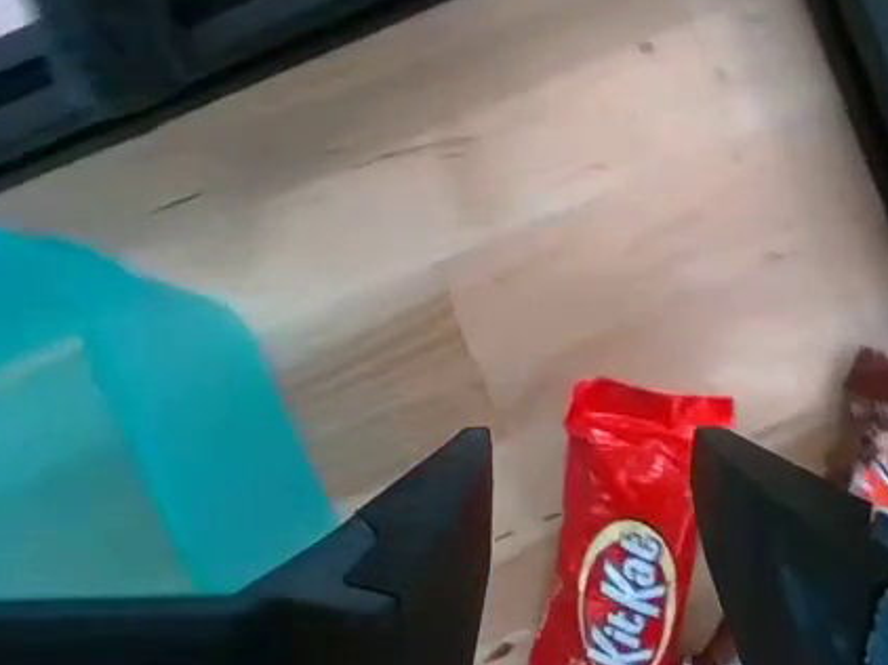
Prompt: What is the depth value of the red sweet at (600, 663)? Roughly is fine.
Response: 6 inches

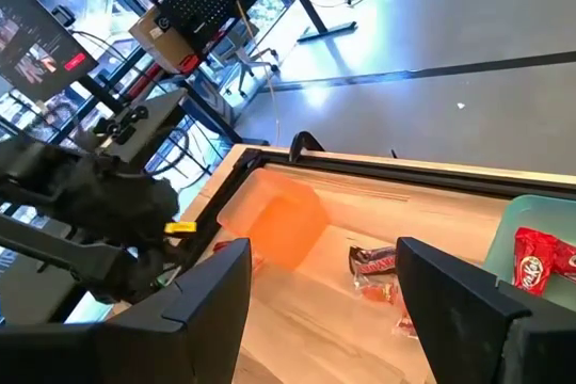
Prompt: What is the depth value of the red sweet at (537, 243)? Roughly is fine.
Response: 13 inches

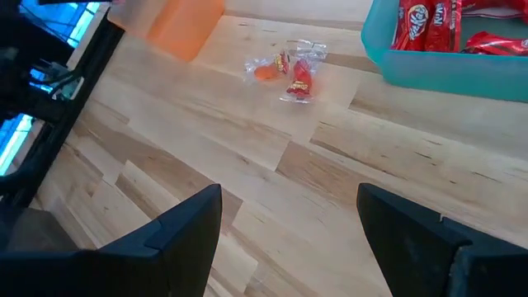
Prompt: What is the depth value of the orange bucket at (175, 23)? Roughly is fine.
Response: 15 inches

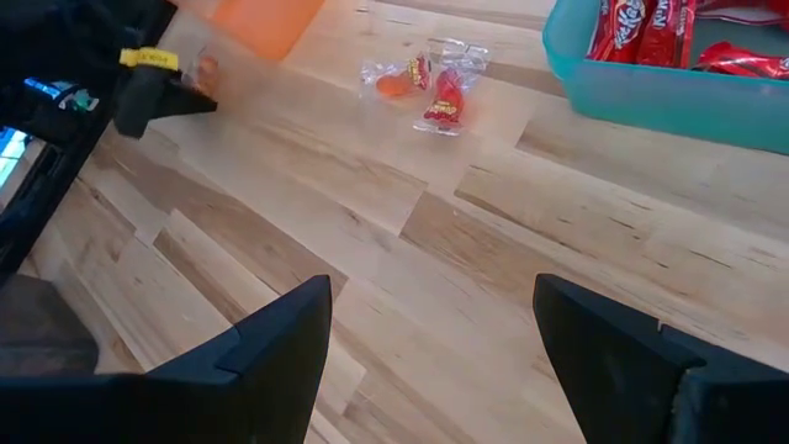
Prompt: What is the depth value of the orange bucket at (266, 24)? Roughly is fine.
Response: 16 inches

